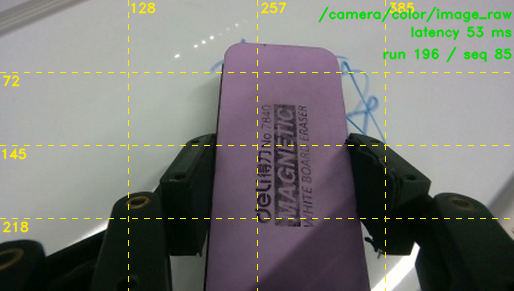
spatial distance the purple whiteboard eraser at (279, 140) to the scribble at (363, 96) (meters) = 0.08
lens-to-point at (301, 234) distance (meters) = 0.08
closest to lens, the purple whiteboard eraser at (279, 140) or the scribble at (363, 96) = purple whiteboard eraser
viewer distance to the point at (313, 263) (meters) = 0.07
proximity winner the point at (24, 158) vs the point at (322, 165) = point at (322, 165)
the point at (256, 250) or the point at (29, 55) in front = point at (256, 250)
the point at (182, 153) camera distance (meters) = 0.08
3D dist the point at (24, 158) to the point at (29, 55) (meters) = 0.06
